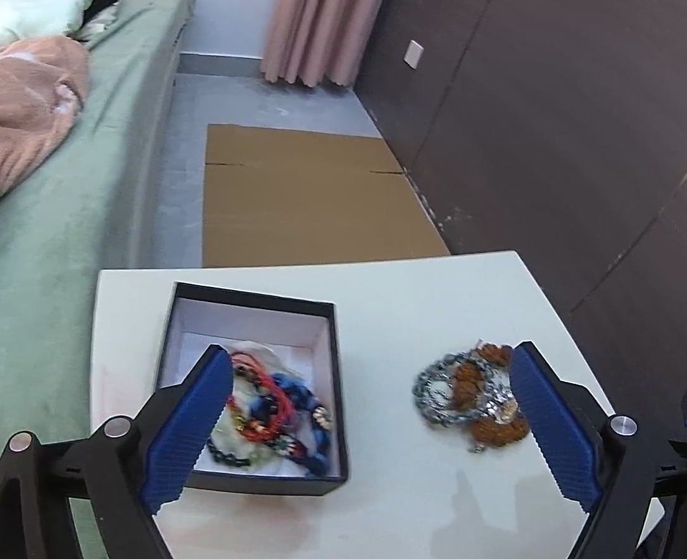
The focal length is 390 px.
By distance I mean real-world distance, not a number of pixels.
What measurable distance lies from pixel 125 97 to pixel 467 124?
881 mm

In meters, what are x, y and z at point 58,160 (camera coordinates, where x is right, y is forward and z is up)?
(-0.332, 0.340, 0.126)

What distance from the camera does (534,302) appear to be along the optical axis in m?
0.388

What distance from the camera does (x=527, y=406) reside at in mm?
94

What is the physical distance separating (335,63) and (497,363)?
1.576 meters

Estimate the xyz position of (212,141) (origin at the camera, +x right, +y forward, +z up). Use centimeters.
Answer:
(-43.8, 116.2, 44.5)

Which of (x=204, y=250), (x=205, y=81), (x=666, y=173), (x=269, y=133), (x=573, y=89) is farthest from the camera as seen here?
(x=205, y=81)

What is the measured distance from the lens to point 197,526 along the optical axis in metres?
0.185

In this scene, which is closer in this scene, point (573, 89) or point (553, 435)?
point (553, 435)

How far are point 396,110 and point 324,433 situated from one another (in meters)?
1.355

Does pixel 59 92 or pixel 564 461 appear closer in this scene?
pixel 564 461

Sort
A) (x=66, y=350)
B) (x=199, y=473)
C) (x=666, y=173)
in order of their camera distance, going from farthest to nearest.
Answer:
1. (x=666, y=173)
2. (x=66, y=350)
3. (x=199, y=473)

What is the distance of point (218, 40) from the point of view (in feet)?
4.479

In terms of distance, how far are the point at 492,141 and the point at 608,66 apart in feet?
1.272

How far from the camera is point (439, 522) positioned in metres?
0.224

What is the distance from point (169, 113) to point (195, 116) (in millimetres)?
102

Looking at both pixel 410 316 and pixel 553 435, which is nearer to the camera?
pixel 553 435

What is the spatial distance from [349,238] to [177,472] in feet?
3.221

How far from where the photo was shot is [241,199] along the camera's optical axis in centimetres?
102.6

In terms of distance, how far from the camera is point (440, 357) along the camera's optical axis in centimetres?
31.7

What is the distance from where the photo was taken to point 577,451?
0.066 metres

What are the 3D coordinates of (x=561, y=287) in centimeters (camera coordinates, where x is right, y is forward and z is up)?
(47.4, 74.7, -2.5)

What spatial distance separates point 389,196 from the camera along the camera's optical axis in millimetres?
1216
